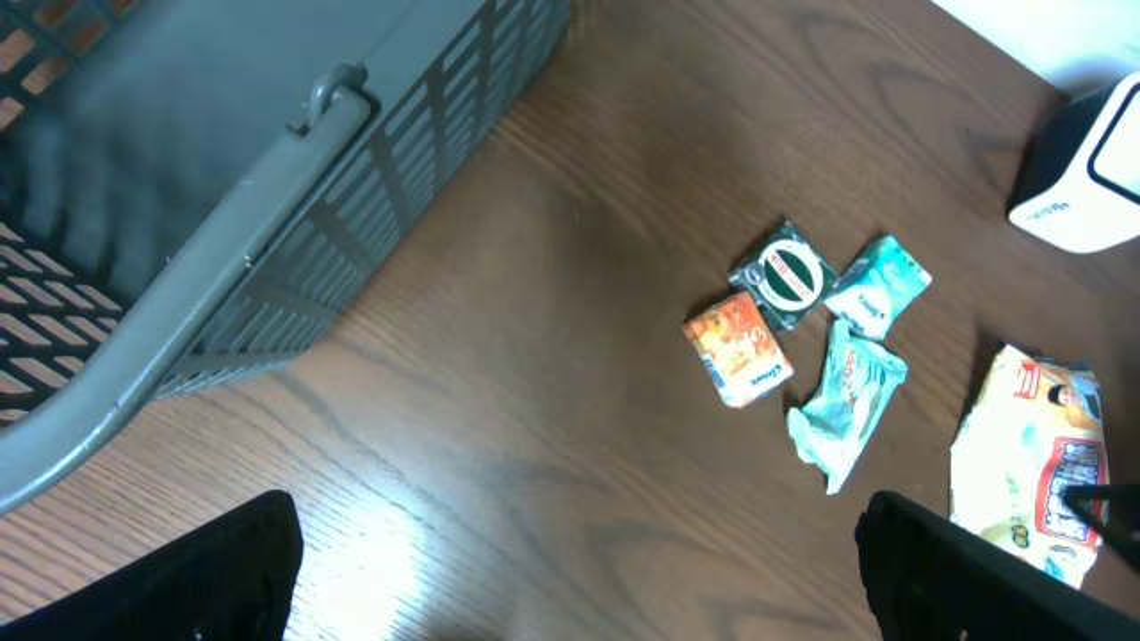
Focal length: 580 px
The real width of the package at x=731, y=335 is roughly 5.4 cm.
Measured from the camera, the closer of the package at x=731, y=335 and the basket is the basket.
